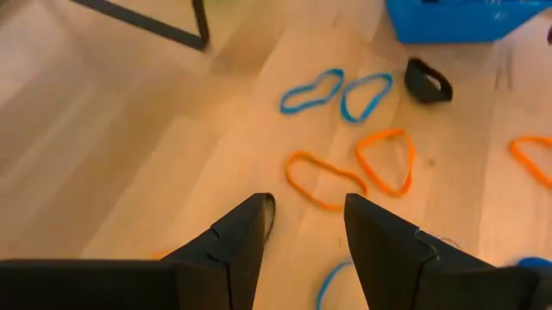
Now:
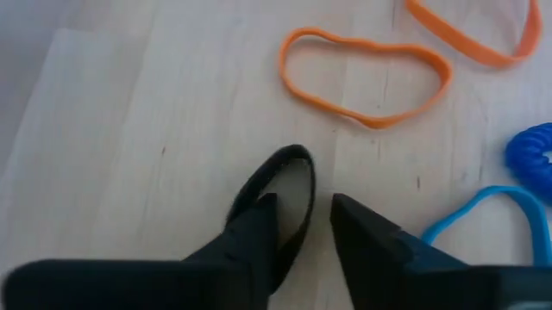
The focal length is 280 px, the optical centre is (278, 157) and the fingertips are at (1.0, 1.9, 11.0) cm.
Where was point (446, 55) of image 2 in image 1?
[368, 183]
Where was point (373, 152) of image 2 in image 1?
[323, 220]
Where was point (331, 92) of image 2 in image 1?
[310, 186]
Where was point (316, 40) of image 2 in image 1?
[308, 158]
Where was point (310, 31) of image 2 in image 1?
[306, 153]
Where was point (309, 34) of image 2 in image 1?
[305, 154]
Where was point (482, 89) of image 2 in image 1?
[384, 203]
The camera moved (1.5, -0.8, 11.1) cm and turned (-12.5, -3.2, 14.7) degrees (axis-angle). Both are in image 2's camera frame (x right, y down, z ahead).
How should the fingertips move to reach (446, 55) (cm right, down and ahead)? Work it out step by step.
Match in image 1: (368, 183)
Lens distortion: small
Corrected for the turn = (368, 183) rotated by (12.5, 3.2, -14.7) degrees = (383, 96)
Shift in x = 383 − 446 = -63 px
Pixels from centre = 383 − 278 = 105 px
Depth = (focal length × move right − pixels from centre × move ahead) / shift = (280 × 1.5 − 105 × 11.1) / (-63) = (420 − 1165.5) / (-63) = -745.5 / (-63) = 11.8 cm
Right of the camera = (x − centre x) × depth / focal length = (446 − 278) × 11.8 / 280 = 7.1 cm
Down from the camera = (y − centre y) × depth / focal length = (55 − 157) × 11.8 / 280 = -4.3 cm
From the fingertips = (right, down, depth) − fingertips = (7.1, -4.3, 11.8) − (1.0, 1.9, 11.0) = (6.1, -6.2, 0.8) cm
Between the fingers? no
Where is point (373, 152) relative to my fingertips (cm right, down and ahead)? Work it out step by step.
Match in image 1: (323, 220)
Lens distortion: small
Corrected for the turn = (323, 220) rotated by (12.5, 3.2, -14.7) degrees = (345, 144)
Shift in x = 345 − 373 = -28 px
Pixels from centre = 345 − 278 = 67 px
Depth = (focal length × move right − pixels from centre × move ahead) / shift = (280 × 1.5 − 67 × 11.1) / (-28) = (420 − 743.7) / (-28) = -323.7 / (-28) = 11.6 cm
Right of the camera = (x − centre x) × depth / focal length = (373 − 278) × 11.6 / 280 = 3.9 cm
Down from the camera = (y − centre y) × depth / focal length = (152 − 157) × 11.6 / 280 = -0.2 cm
From the fingertips = (right, down, depth) − fingertips = (3.9, -0.2, 11.6) − (1.0, 1.9, 11.0) = (2.9, -2.1, 0.6) cm
Between the fingers? maybe
